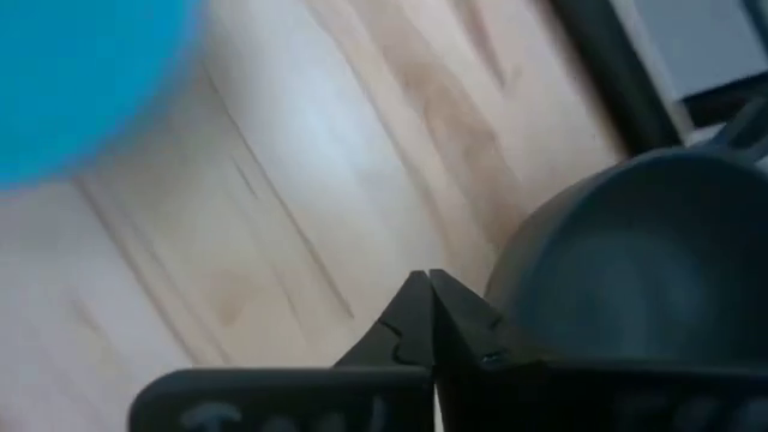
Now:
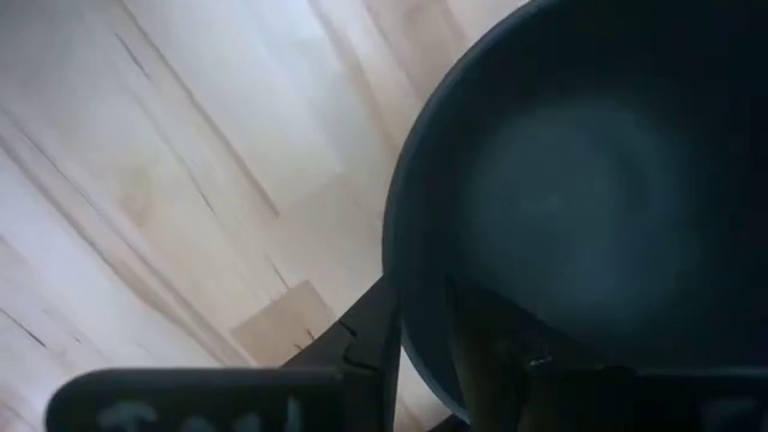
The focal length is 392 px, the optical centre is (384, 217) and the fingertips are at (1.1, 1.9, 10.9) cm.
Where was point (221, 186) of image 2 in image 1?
[305, 292]
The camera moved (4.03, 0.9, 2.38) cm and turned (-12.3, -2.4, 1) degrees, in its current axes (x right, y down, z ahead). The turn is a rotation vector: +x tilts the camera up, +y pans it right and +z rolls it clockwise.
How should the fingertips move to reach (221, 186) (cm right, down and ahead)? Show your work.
In image 1: (305, 292)
Lens distortion: small
Corrected for the turn = (305, 292) rotated by (12.3, 2.4, -1) degrees = (324, 208)
Disparity in x = 324 − 221 = 103 px
Pixels from centre = 324 − 384 = -60 px
Depth = (focal length × move right − pixels from centre × move ahead) / disparity = (392 × 4.03 − (-60) × 2.38) / 103 = (1579.76 − (-142.8)) / 103 = 1722.56 / 103 = 16.7 cm
Right of the camera = (x − centre x) × depth / focal length = (221 − 384) × 16.7 / 392 = -6.9 cm
Down from the camera = (y − centre y) × depth / focal length = (186 − 217) × 16.7 / 392 = -1.3 cm
From the fingertips = (right, down, depth) − fingertips = (-6.9, -1.3, 16.7) − (1.1, 1.9, 10.9) = (-8.0, -3.2, 5.8) cm
Is that point where the fingertips would close? no
